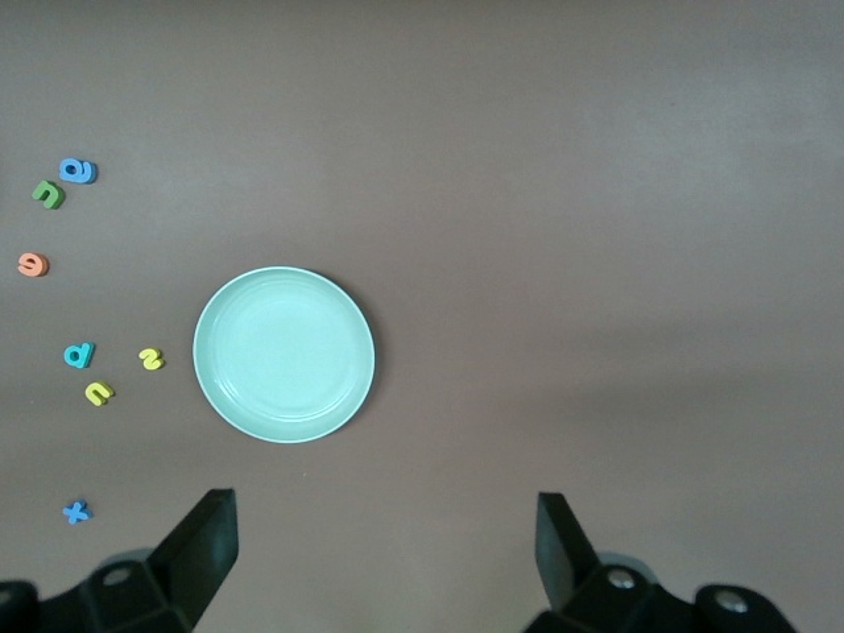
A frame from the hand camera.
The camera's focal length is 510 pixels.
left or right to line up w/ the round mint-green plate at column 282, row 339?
left

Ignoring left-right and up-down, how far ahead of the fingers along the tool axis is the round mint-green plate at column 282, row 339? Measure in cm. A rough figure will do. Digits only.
41

